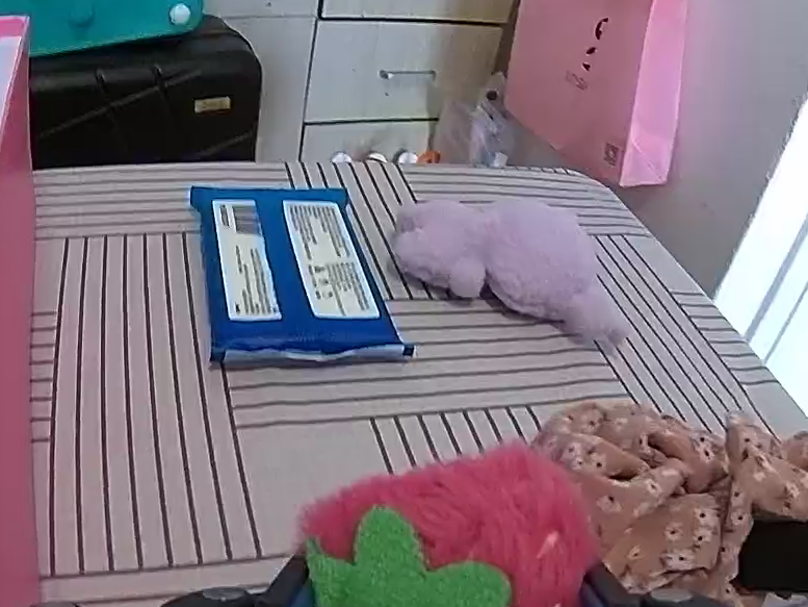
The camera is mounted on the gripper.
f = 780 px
Prompt: The purple plush length?
Response: 10.6 cm

Prompt: hey which is further back, the purple plush or the black suitcase
Response: the black suitcase

Prompt: Please report the distance between the lens and the pink paper bag.
Response: 95.4 cm

